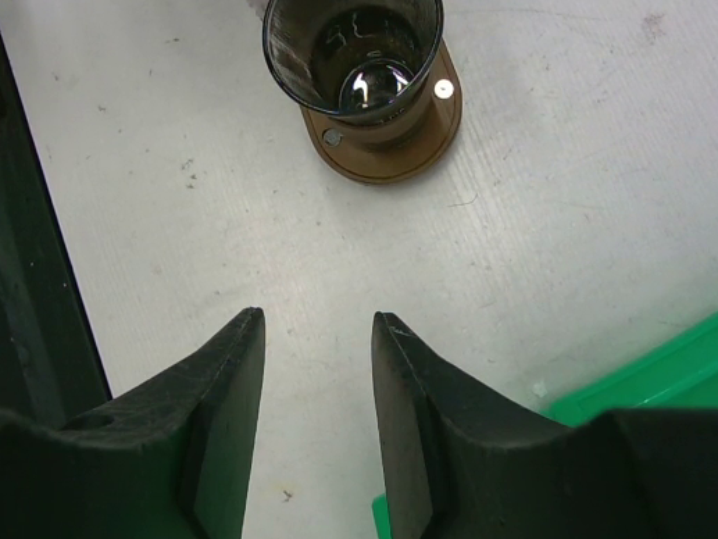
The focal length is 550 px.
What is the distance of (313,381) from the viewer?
1.239 feet

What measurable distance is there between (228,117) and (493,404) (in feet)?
1.17

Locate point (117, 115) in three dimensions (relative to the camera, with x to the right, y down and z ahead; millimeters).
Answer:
(-187, -119, 409)

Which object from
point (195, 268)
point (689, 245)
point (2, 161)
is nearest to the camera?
point (689, 245)

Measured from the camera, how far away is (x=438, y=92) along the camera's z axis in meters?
0.34

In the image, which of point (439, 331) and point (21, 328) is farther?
point (21, 328)

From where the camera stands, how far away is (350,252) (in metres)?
0.38

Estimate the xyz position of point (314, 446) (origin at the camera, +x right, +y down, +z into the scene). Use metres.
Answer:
(-0.031, 0.121, 0.376)

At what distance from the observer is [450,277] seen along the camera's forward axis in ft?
1.20

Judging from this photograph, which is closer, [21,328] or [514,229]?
[514,229]

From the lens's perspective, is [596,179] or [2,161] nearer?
[596,179]

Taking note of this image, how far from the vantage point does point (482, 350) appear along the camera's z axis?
1.182 feet

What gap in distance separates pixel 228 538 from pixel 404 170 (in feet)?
0.90

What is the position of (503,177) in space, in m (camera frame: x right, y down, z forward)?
(0.094, -0.060, 0.361)

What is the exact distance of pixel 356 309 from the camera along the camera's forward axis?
14.73 inches

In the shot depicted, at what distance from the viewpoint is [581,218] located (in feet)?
1.16

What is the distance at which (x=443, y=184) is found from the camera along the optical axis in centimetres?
36.7

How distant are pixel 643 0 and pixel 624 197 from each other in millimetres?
127

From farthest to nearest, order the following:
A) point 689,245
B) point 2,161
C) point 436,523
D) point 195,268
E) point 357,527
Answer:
point 2,161 > point 195,268 > point 357,527 > point 689,245 > point 436,523

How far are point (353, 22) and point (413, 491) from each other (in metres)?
0.26

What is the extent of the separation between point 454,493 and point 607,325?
32.4 centimetres

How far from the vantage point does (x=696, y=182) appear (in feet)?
1.12

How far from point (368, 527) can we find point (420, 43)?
302mm
